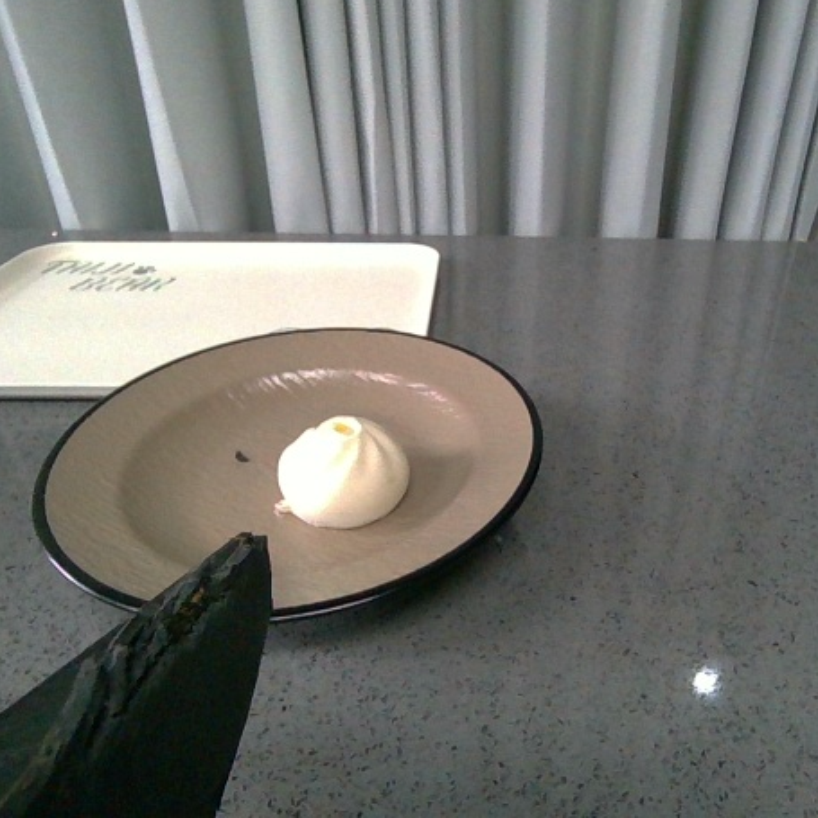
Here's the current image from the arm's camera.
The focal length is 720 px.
Prompt: If you want to line up with the plate seen at (x=160, y=471), is it a left or a right move? Format: JSON
Response: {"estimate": "left"}

Prompt: Estimate depth: the plate seen at (x=160, y=471). In cm, please. Format: JSON
Response: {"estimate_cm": 34}

